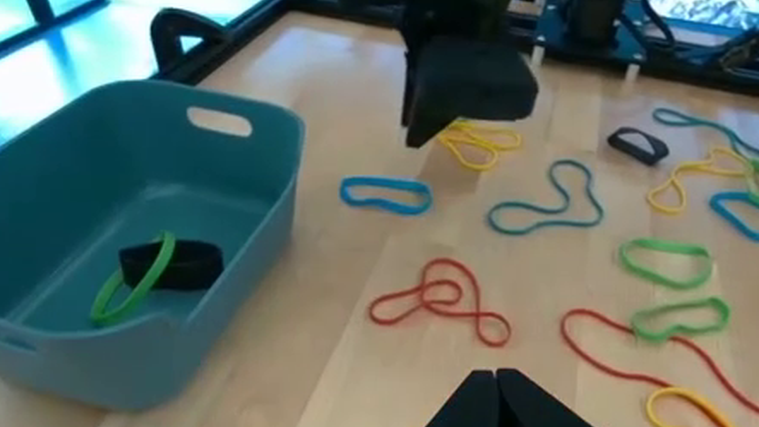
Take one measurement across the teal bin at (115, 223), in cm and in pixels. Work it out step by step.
True span ≈ 15.4 cm
Endpoints: (5, 145), (235, 309)
Span in the image = √((235 - 5)² + (309 - 145)²) = 282 px
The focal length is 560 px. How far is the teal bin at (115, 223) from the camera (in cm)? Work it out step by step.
Distance = focal length × true span / span in the image = 560 × 15.4 / 282 = 30.6 cm
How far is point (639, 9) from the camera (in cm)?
67.9
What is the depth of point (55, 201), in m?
0.334
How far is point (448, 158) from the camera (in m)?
0.479
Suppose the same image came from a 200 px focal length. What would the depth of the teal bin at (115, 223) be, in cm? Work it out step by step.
Distance = focal length × true span / span in the image = 200 × 15.4 / 282 = 10.9 cm
